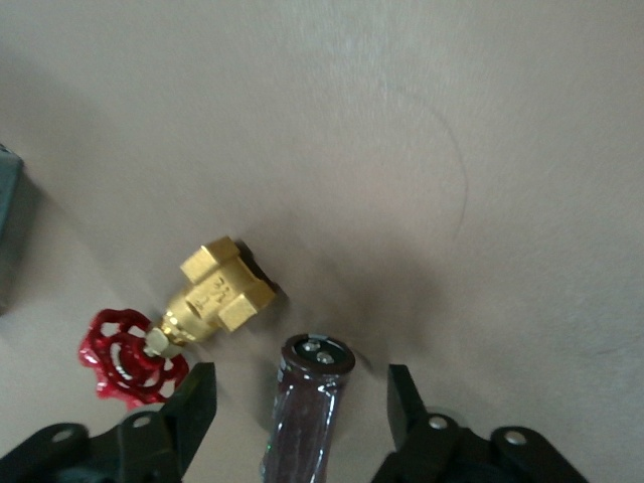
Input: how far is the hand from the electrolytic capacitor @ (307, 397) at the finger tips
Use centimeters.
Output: 2.2
